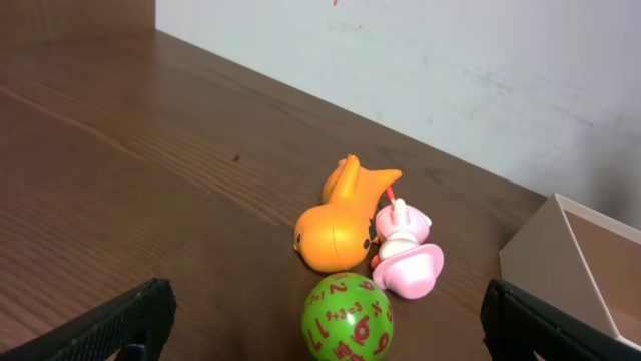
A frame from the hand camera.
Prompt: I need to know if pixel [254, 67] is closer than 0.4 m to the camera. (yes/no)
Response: no

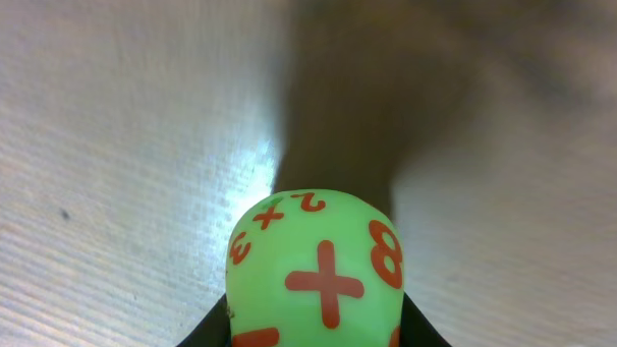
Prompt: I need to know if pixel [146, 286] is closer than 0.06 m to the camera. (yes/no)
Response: no

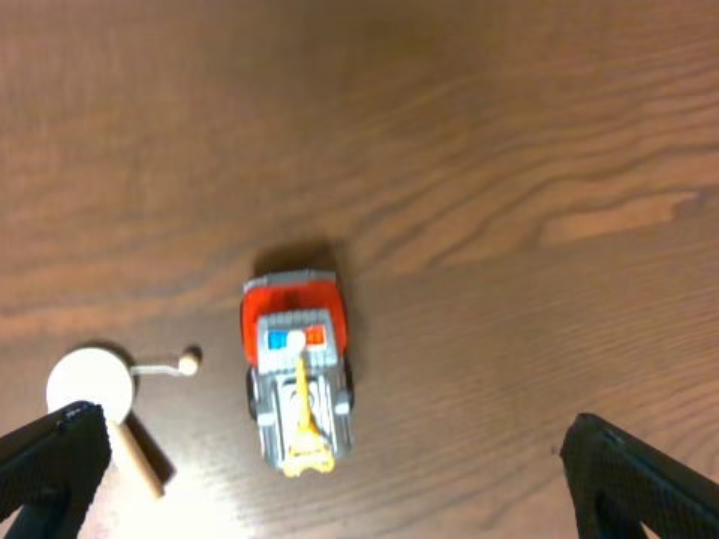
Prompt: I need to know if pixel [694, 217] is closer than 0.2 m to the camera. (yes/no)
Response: no

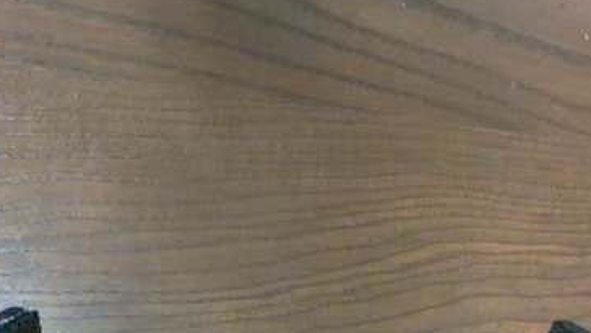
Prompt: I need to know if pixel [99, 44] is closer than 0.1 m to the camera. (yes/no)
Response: no

